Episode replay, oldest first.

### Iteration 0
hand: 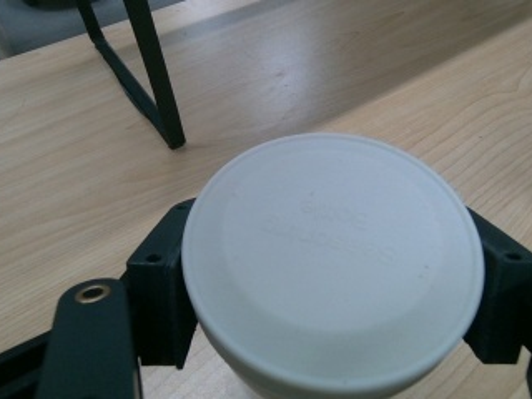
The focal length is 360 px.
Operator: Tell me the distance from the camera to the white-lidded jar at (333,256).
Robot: 3.0 in
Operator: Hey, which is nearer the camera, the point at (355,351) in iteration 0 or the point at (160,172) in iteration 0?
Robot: the point at (355,351) in iteration 0

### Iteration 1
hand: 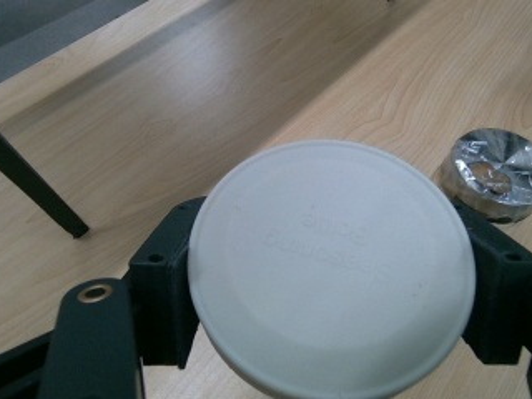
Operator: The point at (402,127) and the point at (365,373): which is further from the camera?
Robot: the point at (402,127)
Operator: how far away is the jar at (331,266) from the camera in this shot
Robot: 3.3 in
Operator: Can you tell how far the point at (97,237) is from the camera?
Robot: 15.5 in
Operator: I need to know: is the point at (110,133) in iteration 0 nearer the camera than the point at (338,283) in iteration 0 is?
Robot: no

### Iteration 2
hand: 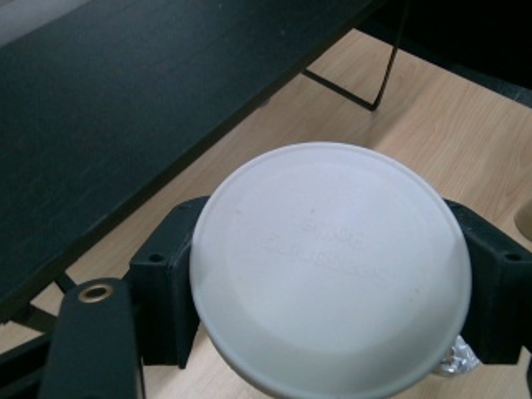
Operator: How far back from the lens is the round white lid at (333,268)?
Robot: 3.5 in
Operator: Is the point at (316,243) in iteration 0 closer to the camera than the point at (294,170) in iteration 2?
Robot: yes
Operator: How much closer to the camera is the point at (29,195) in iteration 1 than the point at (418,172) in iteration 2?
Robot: 11.8 in
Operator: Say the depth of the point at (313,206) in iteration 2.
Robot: 3.8 in
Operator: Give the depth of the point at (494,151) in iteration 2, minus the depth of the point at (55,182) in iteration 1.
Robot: 7.7 in
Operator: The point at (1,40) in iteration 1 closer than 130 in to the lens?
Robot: yes
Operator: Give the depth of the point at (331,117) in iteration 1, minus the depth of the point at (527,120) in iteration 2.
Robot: -7.3 in
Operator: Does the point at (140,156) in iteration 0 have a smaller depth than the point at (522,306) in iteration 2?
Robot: no
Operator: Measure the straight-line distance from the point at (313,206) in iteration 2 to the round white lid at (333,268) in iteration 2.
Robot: 0.7 in
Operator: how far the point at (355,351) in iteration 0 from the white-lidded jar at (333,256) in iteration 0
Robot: 0.8 in
